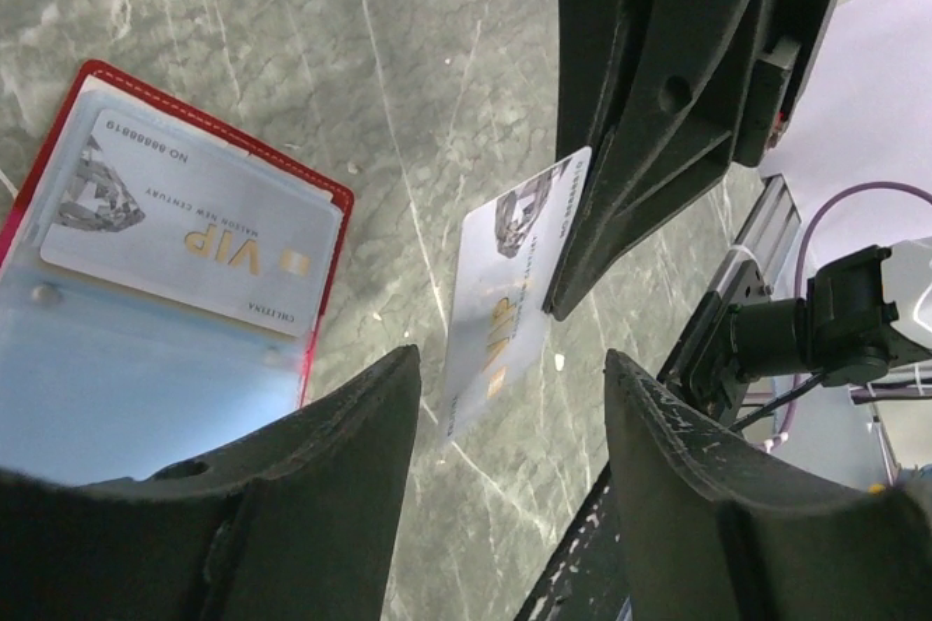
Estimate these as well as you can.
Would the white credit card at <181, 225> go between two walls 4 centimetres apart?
No.
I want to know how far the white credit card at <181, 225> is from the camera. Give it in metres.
0.21 metres.
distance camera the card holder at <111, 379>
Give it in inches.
8 inches.
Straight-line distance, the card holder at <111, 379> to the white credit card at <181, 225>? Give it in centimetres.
5 centimetres.
